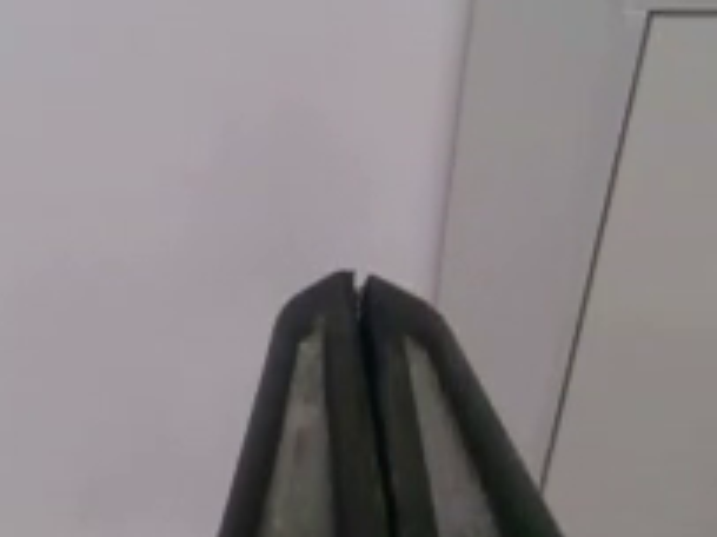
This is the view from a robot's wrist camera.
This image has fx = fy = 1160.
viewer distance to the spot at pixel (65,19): 79 centimeters.
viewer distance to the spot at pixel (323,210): 90 centimeters.
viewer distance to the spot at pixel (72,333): 93 centimeters.
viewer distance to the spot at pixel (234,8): 81 centimeters.
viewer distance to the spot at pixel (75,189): 86 centimeters.
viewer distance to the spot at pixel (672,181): 56 centimeters.
